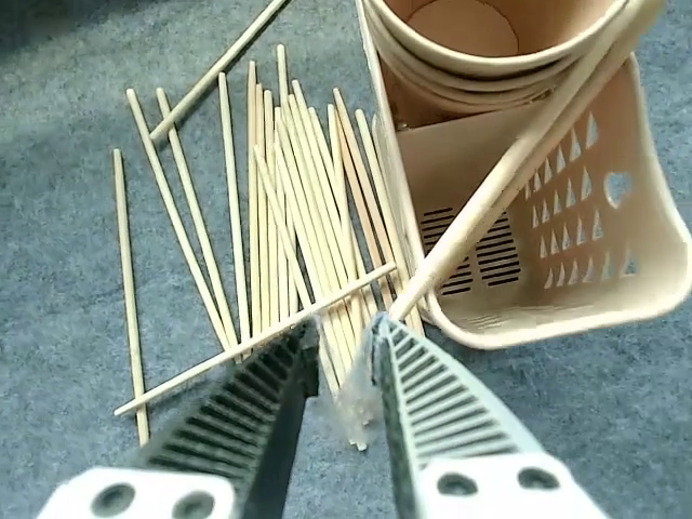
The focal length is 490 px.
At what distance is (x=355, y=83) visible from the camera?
311 millimetres

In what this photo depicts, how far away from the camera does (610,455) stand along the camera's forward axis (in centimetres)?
26.9

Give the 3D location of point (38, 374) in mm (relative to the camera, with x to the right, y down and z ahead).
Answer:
(-194, 73, 309)

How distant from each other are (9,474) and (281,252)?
221 mm

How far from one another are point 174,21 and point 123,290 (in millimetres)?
182

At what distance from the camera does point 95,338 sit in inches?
12.12

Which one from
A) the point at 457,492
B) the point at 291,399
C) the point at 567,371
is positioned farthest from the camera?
the point at 567,371

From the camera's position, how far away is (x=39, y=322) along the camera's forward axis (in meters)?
0.313

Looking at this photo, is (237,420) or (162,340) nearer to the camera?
(237,420)

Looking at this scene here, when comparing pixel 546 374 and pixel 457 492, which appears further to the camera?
pixel 546 374

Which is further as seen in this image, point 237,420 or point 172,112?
point 172,112

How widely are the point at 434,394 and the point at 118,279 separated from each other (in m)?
0.266

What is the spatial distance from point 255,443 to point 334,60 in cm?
27.7

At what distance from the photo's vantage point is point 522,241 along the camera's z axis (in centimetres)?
28.1

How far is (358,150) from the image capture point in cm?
30.3

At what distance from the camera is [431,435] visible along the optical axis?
90mm

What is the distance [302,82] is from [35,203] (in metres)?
0.193

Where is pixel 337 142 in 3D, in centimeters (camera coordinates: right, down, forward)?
(-0.5, -7.3, 30.5)

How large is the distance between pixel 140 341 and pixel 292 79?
0.628 feet

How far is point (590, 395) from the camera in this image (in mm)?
274

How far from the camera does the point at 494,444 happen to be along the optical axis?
0.281 feet

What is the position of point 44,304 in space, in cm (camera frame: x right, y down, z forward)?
(-19.3, 2.9, 31.4)

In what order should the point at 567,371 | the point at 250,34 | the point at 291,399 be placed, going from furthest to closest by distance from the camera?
the point at 250,34 → the point at 567,371 → the point at 291,399
